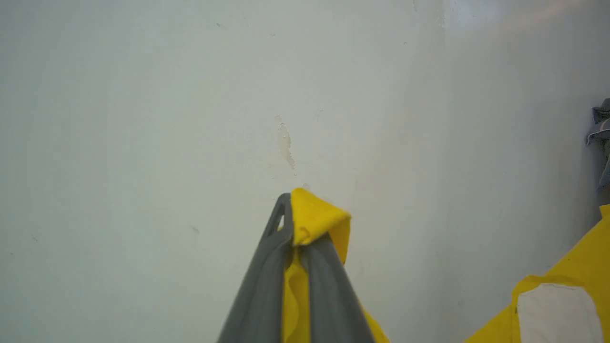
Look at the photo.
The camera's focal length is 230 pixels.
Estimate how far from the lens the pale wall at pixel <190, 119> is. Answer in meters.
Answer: 0.313 m
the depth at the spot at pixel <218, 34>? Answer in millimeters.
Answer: 335 mm
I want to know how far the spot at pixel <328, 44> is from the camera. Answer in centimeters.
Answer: 40.8 cm
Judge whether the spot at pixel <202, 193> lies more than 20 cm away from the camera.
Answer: Yes
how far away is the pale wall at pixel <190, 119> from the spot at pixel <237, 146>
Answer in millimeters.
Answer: 70 mm
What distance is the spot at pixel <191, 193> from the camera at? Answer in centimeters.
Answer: 30.9 cm
